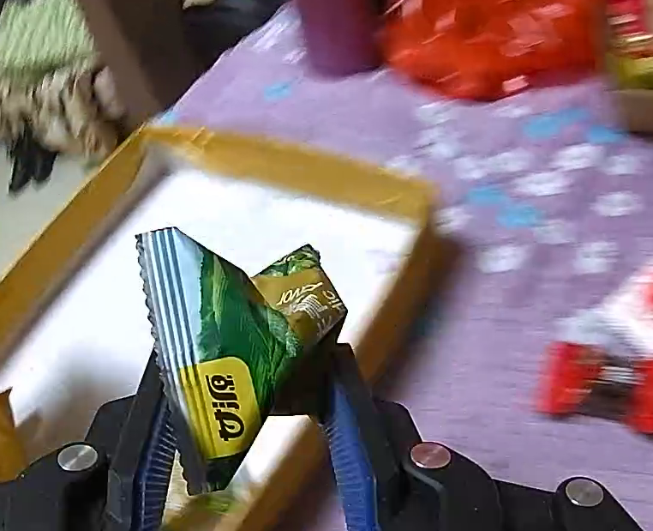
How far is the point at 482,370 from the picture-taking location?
233mm

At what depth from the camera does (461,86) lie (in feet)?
1.095

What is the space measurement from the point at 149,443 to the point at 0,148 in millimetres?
2849

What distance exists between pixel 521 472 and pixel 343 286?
13.2 centimetres

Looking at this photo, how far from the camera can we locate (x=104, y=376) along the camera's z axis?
11.04 inches

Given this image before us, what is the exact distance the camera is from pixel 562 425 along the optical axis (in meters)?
0.206

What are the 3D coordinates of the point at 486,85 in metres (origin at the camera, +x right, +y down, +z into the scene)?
(0.111, -0.118, 0.331)

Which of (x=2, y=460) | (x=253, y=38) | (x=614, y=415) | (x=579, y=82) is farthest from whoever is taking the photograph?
(x=253, y=38)

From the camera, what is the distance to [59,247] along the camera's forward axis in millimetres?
328

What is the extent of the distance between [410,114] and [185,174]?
165 mm

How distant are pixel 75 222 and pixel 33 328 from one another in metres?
0.080

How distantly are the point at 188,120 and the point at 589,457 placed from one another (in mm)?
378

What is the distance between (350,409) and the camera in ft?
0.315

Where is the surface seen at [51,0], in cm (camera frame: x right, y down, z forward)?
(-98.2, -96.6, 155.9)

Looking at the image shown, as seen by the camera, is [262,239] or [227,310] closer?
[227,310]

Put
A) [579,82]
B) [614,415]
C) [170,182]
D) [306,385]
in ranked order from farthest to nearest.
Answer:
[170,182], [579,82], [614,415], [306,385]

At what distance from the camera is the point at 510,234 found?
0.271 m

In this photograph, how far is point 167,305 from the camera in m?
0.097

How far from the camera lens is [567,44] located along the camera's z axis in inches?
11.99

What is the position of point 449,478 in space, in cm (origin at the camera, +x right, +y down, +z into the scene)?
(2.0, 3.4, 7.8)

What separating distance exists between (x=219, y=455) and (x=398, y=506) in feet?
0.110

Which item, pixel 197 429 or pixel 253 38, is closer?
pixel 197 429
